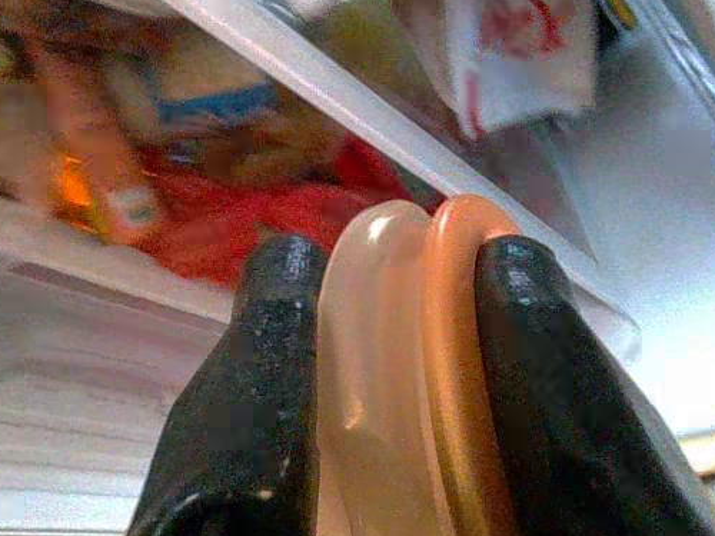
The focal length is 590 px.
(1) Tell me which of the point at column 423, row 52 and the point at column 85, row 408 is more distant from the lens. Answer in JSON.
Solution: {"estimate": "point at column 85, row 408"}
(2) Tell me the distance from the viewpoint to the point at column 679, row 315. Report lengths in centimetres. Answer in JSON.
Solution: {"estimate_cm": 49.9}
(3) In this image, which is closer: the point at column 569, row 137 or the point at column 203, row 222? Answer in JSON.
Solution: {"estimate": "point at column 203, row 222"}
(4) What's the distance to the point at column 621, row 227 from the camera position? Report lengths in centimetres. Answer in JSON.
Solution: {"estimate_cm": 54.5}
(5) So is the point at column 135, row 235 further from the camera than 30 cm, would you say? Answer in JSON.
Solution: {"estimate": true}
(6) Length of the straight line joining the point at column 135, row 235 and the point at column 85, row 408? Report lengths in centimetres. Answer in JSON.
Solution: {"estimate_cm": 28.4}
